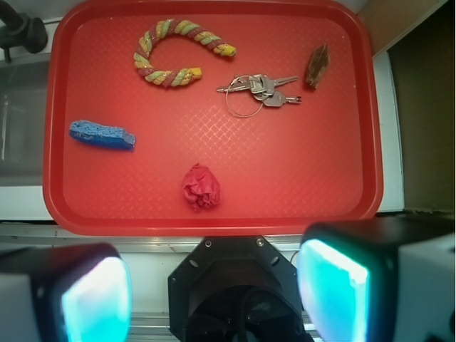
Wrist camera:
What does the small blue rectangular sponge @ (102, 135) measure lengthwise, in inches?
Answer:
2.9 inches.
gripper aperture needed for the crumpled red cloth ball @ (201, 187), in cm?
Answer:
3.8 centimetres.
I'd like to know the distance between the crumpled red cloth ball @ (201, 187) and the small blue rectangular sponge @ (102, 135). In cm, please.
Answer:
12.5 centimetres.
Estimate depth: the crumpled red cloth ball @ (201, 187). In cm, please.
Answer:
24.0 centimetres.
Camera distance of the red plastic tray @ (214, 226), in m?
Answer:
0.269 metres.
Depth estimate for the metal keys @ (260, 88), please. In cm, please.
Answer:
28.4 centimetres.
